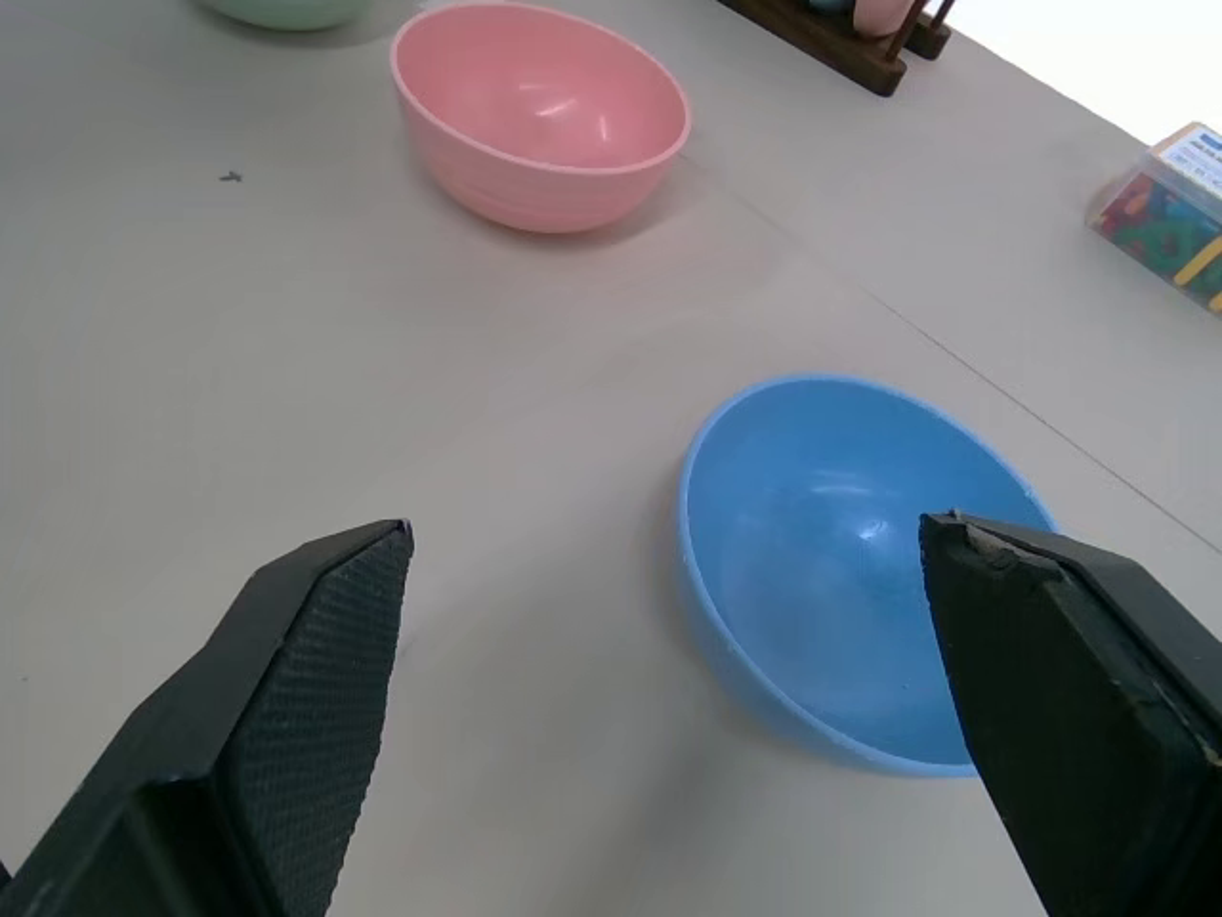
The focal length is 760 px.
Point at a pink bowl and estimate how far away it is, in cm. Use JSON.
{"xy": [545, 119], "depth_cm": 38.0}
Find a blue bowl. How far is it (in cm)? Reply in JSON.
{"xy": [812, 472], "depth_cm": 26.9}
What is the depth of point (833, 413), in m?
0.260
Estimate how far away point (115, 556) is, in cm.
21.7
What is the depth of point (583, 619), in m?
0.242
